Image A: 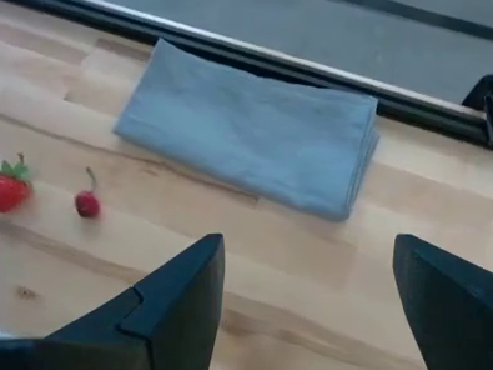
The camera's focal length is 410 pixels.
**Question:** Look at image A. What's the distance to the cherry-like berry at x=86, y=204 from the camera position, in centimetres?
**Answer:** 37 centimetres

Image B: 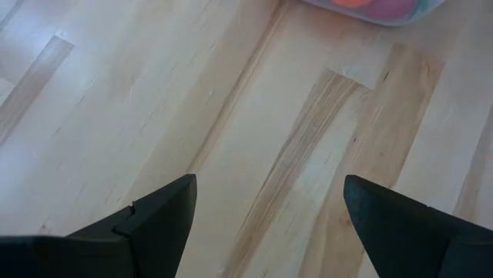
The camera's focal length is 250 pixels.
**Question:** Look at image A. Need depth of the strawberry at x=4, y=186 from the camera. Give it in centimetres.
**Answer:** 37 centimetres

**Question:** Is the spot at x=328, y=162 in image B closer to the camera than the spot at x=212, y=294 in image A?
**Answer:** no

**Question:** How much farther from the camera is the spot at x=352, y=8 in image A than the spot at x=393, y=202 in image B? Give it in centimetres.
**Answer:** 160 centimetres

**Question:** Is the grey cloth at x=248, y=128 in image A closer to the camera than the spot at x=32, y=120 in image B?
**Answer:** no

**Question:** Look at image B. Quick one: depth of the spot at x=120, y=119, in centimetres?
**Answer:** 20 centimetres

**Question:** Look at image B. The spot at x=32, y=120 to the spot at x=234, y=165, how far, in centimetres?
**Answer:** 17 centimetres

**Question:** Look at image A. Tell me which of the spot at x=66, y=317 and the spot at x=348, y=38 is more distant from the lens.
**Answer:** the spot at x=348, y=38

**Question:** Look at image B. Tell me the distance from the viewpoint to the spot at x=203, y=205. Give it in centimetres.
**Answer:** 19 centimetres

